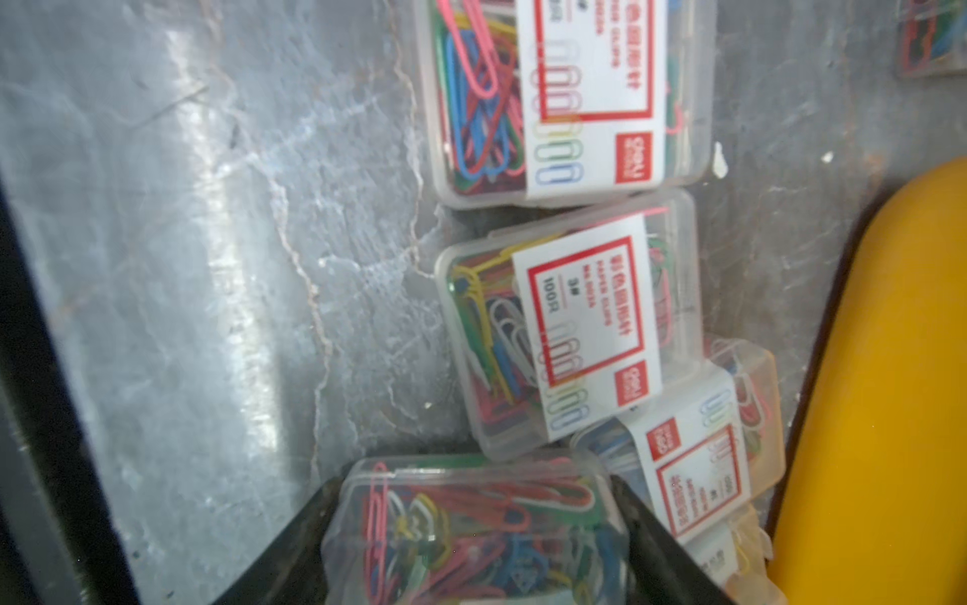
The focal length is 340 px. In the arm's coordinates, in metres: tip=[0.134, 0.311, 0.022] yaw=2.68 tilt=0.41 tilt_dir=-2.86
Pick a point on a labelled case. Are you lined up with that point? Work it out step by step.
Labelled case: at (505, 410)
Spot straight below the gripper: (460, 459)
Offset right in the picture ≈ 0.006 m
Offset up in the picture ≈ 0.026 m
Picture right, in the arm's axes = (cos(yaw), sin(yaw)) = (cos(2.68), sin(2.68)) = (-0.895, 0.445)
Picture up, in the arm's axes = (-sin(yaw), cos(yaw)) = (-0.445, -0.895)
Move = offset right × picture right + offset up × picture up = 0.006 × (-0.895, 0.445) + 0.026 × (-0.445, -0.895) = (-0.017, -0.021) m
New position = tip + move = (0.134, 0.311) + (-0.017, -0.021) = (0.117, 0.290) m
Distance to move = √((-0.017)² + (-0.021)²) = 0.027 m
Lined up (within 0.02 m)? 0.027 ≥ 0.02, so no
